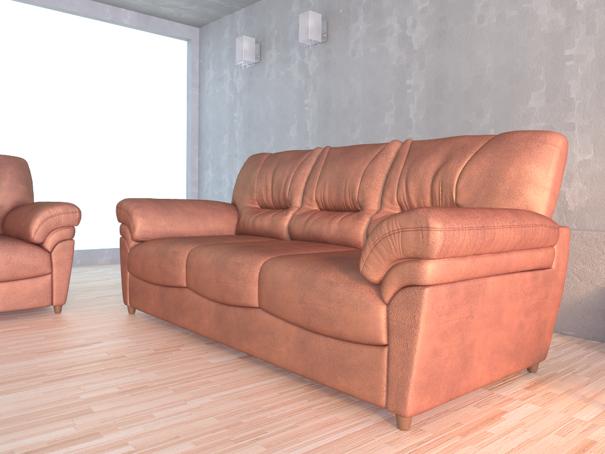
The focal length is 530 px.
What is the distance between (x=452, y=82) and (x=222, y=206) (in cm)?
165

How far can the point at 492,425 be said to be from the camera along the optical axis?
1.58 m

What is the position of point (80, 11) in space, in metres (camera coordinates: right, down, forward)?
(-2.04, -1.98, 4.83)

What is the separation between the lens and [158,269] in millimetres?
2597

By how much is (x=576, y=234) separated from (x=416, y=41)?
5.52ft

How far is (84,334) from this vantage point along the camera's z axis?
8.29 ft

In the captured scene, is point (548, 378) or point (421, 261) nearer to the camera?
point (421, 261)

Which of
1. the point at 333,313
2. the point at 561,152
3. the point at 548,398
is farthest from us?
the point at 561,152

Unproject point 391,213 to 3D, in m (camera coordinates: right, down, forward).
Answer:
(0.40, -0.06, 2.39)

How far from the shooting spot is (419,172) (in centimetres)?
230

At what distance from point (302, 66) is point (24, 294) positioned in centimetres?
277

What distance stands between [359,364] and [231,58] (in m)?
4.23

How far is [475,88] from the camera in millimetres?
3217

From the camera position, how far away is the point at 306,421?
159 cm

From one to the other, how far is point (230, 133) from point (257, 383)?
3.70 m

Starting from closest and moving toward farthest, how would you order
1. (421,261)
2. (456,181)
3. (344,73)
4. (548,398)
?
(421,261) < (548,398) < (456,181) < (344,73)

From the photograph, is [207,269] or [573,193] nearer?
[207,269]

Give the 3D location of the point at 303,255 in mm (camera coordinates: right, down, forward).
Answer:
(6, 108, 2003)

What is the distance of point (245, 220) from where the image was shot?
3082mm

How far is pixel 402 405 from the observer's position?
1502 mm

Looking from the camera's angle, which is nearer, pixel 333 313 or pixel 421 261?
pixel 421 261

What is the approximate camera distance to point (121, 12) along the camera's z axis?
16.7ft

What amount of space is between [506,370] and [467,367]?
284 millimetres
